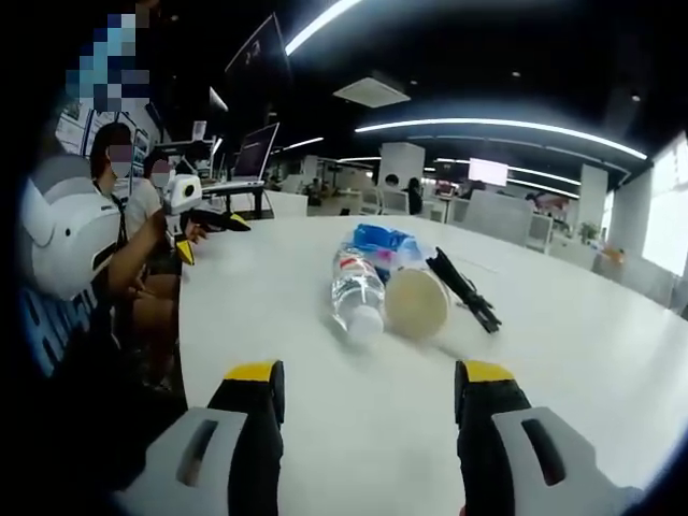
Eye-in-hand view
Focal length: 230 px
Would choosing the white cap at 363,325 be an error if the request was for whichever of the white cap at 363,325 and the laptop at 256,145 is further right in the image?
Answer:
no
With the camera looking straight north, which compass direction, east or west, leads from the laptop at 256,145 toward the white cap at 363,325?
Answer:
east
For an observer way out past the laptop at 256,145 and the white cap at 363,325, facing the camera, which would be the foreground object, the laptop at 256,145 or the white cap at 363,325?
Answer:
the laptop
After mirroring the image left-to-right, which would appear higher, the laptop at 256,145 or the bottle at 357,285?
Answer:
the laptop
